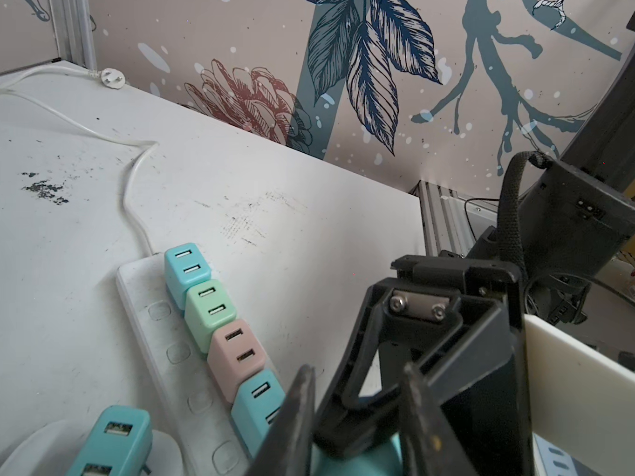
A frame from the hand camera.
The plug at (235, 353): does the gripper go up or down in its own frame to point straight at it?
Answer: down
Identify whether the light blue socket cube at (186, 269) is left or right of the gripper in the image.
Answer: left
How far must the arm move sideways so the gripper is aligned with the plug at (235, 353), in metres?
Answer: 0.084 m left
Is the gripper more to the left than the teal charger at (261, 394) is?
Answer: no
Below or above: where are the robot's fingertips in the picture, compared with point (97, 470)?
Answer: above
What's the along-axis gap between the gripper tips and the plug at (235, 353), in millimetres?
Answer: 94 mm
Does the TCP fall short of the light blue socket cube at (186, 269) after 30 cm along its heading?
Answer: no
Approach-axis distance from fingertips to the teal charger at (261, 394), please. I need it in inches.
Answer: 2.9 in
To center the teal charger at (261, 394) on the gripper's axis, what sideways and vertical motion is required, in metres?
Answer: 0.063 m left, 0.118 m down
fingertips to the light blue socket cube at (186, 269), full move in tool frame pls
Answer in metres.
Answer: 0.138 m left, 0.077 m down, 0.148 m forward
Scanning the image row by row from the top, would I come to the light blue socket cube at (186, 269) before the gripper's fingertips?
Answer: yes
